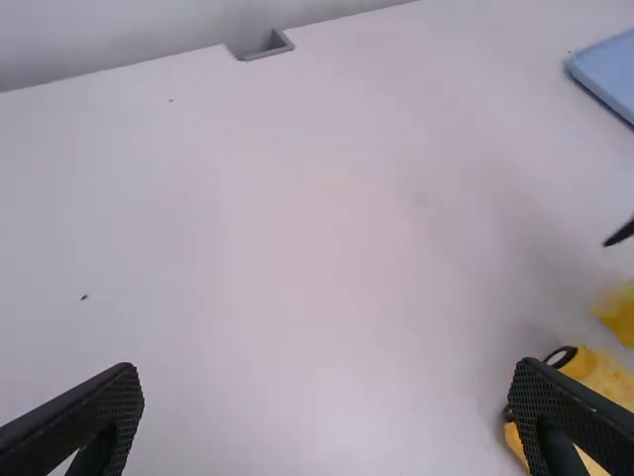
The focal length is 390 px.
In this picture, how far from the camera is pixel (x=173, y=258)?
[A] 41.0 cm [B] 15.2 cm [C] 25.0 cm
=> C
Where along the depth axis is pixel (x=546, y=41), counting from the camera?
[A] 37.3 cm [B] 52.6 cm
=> B
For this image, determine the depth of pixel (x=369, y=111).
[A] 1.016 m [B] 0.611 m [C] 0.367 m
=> C
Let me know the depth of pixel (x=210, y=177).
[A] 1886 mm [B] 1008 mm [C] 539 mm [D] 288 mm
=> D
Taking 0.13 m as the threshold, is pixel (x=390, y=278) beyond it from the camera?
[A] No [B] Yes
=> B
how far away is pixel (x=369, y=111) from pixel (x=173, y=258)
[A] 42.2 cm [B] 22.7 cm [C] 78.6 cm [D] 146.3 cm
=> B
